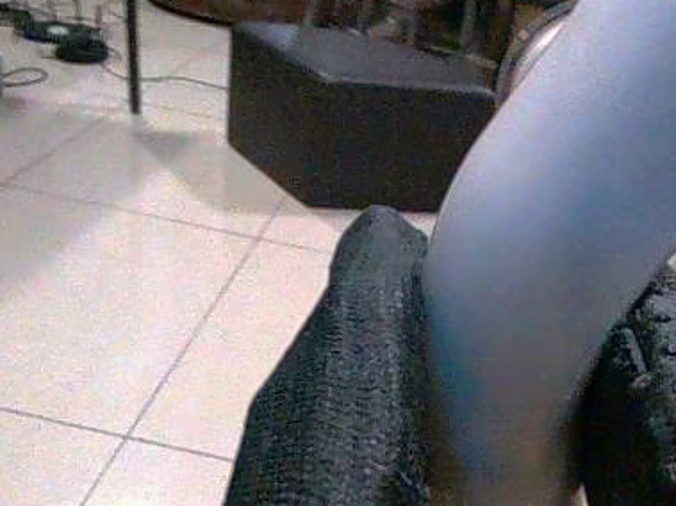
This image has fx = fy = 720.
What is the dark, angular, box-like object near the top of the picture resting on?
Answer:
It is resting on the pale tiled floor.
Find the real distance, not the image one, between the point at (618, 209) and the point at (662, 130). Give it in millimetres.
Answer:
8 millimeters.
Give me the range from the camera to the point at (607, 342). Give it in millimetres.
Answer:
69 millimeters.
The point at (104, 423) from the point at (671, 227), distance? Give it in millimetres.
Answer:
986 millimeters.
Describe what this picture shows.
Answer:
A blurry, smooth grey-blue shape and a dark, textured, elongated shape are in the foreground over a pale tiled floor, with a dark angular box-like object and some cables behind them.
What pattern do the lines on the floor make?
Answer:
Thin dark lines divide the floor into a grid of large tiles.
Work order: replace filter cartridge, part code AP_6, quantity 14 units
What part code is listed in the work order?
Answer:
AP_6
